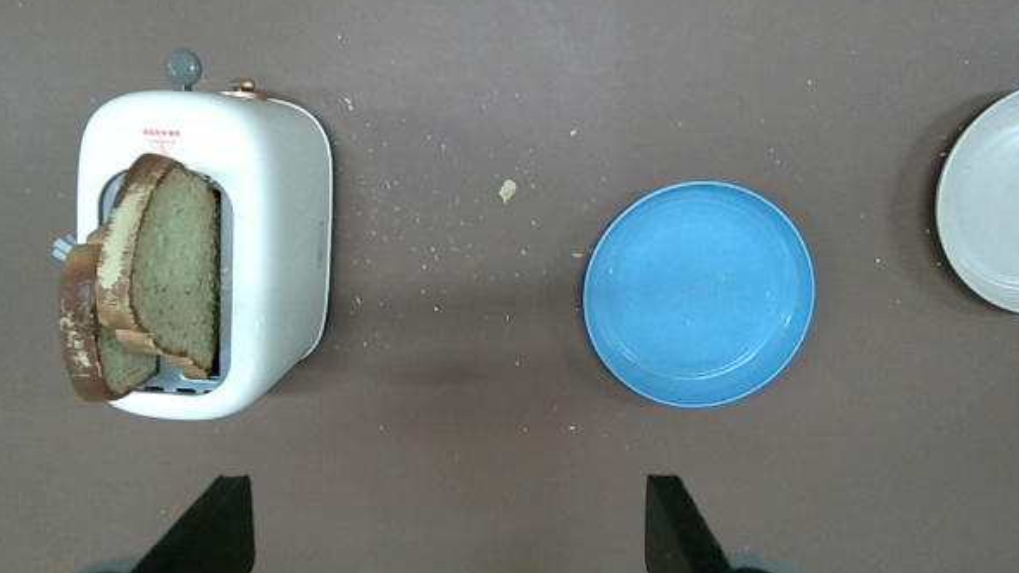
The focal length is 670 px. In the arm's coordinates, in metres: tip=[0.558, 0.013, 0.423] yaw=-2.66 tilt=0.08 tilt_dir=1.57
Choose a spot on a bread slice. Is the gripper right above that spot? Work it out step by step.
Bread slice: at (161, 247)
Where the gripper would land: (501, 227)
Gap right in the picture ≈ -0.187 m
Gap up in the picture ≈ 0.025 m, ignoring height (the point only appears below the landing spot because of the viewpoint)
Picture right, in the arm's axes = (cos(yaw), sin(yaw)) = (cos(-2.66), sin(-2.66)) = (-0.886, -0.463)
Picture up, in the arm's axes = (-sin(yaw), cos(yaw)) = (0.463, -0.886)
Move = gap right · picture right + gap up · picture up = -0.187 · (-0.886, -0.463) + 0.025 · (0.463, -0.886) = (0.177, 0.064) m
Goal = tip + move = (0.558, 0.013) + (0.177, 0.064) = (0.735, 0.077) m
Distance to move = √(0.177² + 0.064²) = 0.188 m
Lined up (within 0.02 m)? 0.188 ≥ 0.02, so no
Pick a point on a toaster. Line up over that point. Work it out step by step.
Toaster: at (256, 144)
Where the gripper would land: (501, 227)
Gap right in the picture ≈ -0.154 m
Gap up in the picture ≈ 0.081 m
Picture right, in the arm's axes = (cos(yaw), sin(yaw)) = (cos(-2.66), sin(-2.66)) = (-0.886, -0.463)
Picture up, in the arm's axes = (-sin(yaw), cos(yaw)) = (0.463, -0.886)
Move = gap right · picture right + gap up · picture up = -0.154 · (-0.886, -0.463) + 0.081 · (0.463, -0.886) = (0.174, 0.000) m
Goal = tip + move = (0.558, 0.013) + (0.174, 0.000) = (0.732, 0.013) m
Distance to move = √(0.174² + 0.000²) = 0.174 m
Lined up already (within 0.02 m)? 0.174 ≥ 0.02, so no
